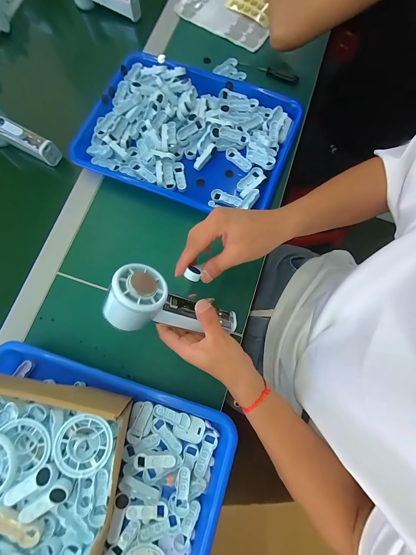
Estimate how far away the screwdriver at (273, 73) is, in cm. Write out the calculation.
Opposite edges: (237, 62), (298, 82)
Real size across the view ≈ 11.7 cm
Apparent size = √((298 − 237)² + (82 − 62)²) = 64 px
Focal length ≈ 230 px
Distance from the camera = focal length × real size ÷ apparent size = 230 × 11.7 ÷ 64 = 42.0 cm
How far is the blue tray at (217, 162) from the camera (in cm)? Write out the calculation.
Opposite edges: (96, 102), (283, 169)
Real size across the view ≈ 33.2 cm
Apparent size = √((283 − 96)² + (169 − 102)²) = 199 px
Distance from the camera = focal length × real size ÷ apparent size = 230 × 33.2 ÷ 199 = 38.4 cm
